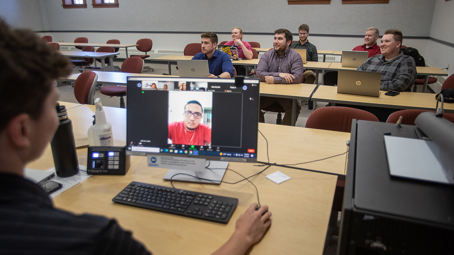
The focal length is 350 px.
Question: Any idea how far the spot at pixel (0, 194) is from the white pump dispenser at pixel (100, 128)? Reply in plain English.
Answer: Straight-line distance, the spot at pixel (0, 194) to the white pump dispenser at pixel (100, 128): 3 feet.

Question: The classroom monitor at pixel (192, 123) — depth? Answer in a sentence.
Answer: From the viewpoint of this photo, the classroom monitor at pixel (192, 123) is 4 feet away.

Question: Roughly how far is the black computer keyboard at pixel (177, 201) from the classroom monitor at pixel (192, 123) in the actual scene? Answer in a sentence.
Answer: The segment joining the black computer keyboard at pixel (177, 201) and the classroom monitor at pixel (192, 123) has a length of 1 foot.

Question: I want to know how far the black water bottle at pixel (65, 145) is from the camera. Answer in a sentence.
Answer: The distance from the camera to the black water bottle at pixel (65, 145) is 4 feet.

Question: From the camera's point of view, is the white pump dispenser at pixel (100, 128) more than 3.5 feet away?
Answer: yes

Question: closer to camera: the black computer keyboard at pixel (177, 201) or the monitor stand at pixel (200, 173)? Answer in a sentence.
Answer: Checking the black computer keyboard at pixel (177, 201) against the monitor stand at pixel (200, 173), the one with less depth is the black computer keyboard.

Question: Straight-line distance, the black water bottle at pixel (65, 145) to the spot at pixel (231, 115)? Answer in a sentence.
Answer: From the black water bottle at pixel (65, 145) to the spot at pixel (231, 115) it is 2 feet.

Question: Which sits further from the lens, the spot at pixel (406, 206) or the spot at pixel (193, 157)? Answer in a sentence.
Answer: Ranking the spot at pixel (193, 157) and the spot at pixel (406, 206) by depth, the farther comes out as the spot at pixel (193, 157).

